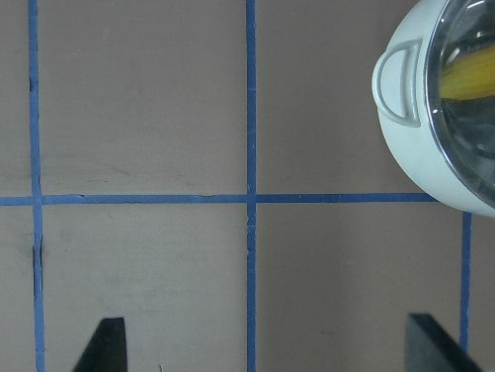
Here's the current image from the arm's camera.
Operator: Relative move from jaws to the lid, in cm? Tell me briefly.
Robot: 22.8 cm to the right, 13.2 cm up and 28.0 cm forward to reach the lid.
